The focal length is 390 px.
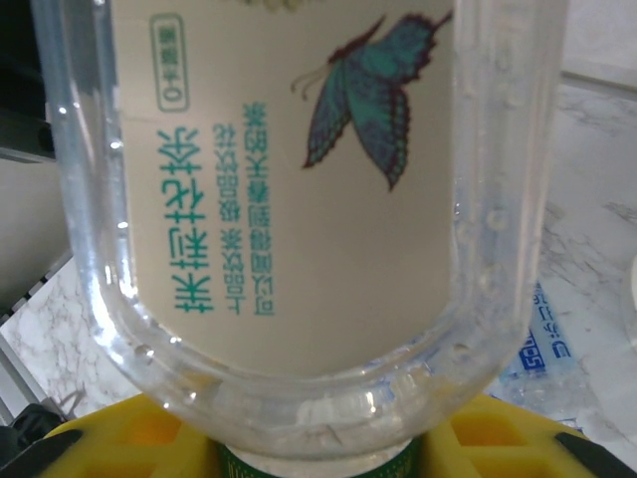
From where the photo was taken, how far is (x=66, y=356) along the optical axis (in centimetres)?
47.4

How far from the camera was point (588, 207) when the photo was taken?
43.0 centimetres

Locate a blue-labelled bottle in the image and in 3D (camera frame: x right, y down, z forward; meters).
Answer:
(545,344), at (0.187, 0.083, 0.318)

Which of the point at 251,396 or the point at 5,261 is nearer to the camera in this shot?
the point at 251,396

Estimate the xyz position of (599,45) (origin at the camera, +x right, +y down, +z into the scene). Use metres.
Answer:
(0.360, -0.252, 0.497)

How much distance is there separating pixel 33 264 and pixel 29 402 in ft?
0.729

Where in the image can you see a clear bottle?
[309, 189]

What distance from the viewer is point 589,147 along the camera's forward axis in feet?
1.535

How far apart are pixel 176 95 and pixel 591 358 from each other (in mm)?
426

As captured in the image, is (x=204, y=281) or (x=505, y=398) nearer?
(x=204, y=281)

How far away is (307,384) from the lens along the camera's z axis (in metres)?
0.058

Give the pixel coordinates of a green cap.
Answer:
(258, 475)

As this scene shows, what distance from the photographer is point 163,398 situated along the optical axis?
0.202 ft

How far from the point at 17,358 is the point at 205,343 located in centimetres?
57.5

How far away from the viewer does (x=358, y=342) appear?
5.7 cm

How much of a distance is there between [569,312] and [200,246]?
42.3cm

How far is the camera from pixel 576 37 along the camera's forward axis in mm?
506

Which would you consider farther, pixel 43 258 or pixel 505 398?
pixel 43 258

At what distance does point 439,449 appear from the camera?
0.062 metres

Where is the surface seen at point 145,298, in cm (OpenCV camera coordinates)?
(-2.6, 0.8, 5.8)
